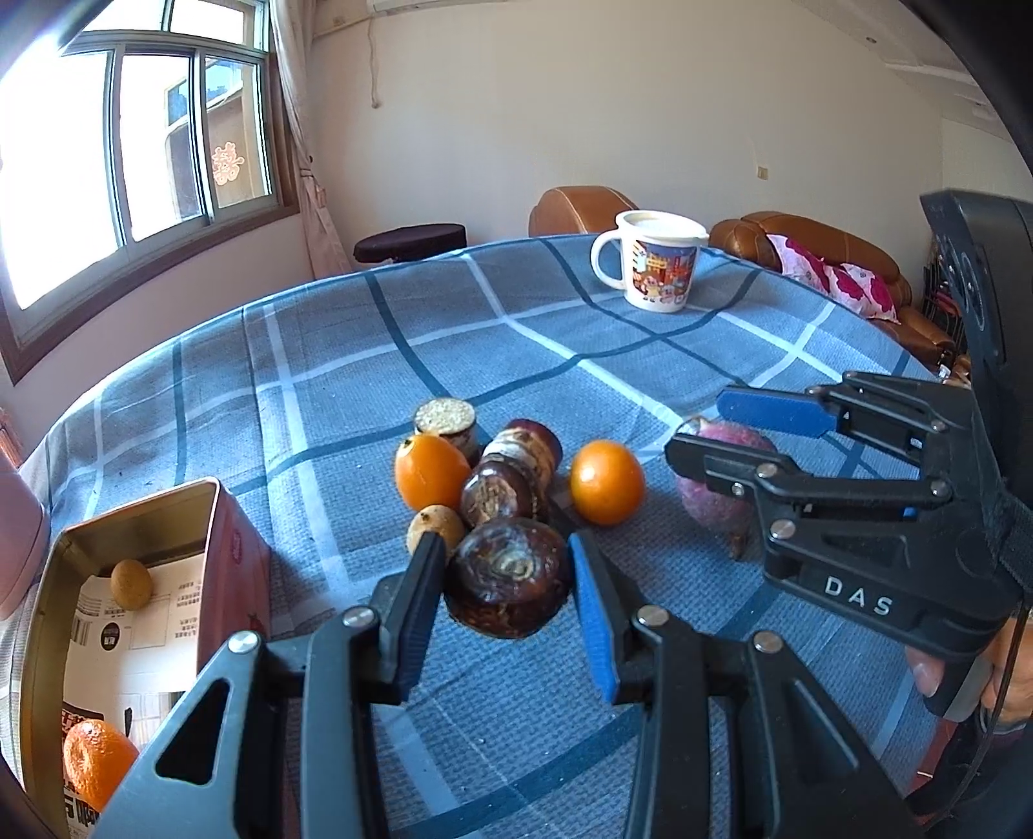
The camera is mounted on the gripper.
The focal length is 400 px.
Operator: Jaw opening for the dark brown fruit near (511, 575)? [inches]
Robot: Somewhere near 1.4 in.
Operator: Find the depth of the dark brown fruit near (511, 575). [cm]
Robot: It's roughly 10.5 cm from the lens.
